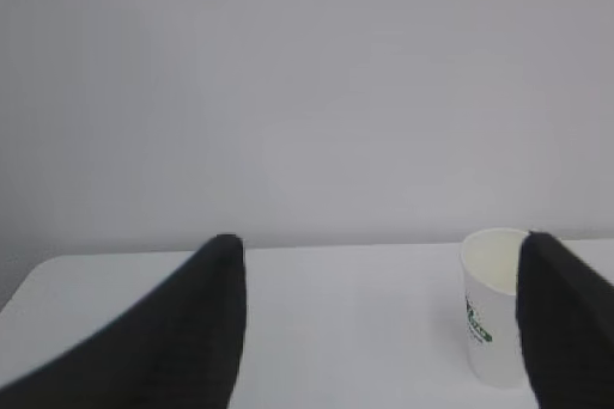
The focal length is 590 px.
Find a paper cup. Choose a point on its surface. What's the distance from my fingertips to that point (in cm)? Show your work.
Where the fingertips would meet: pixel (381, 278), depth ≈ 12.0 cm
Paper cup: pixel (492, 303), depth ≈ 46.6 cm
Forward = object depth − fingertip depth = 46.6 − 12.0 = 34.6 cm
Right of the fingertips ≈ 9.4 cm
Down from the fingertips ≈ 11.1 cm
Distance = √(forward² + right² + down²) = √(34.6² + 9.4² + 11.1²) = 37.5 cm
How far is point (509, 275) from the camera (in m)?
0.541
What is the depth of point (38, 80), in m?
0.622
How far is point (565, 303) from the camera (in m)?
0.094
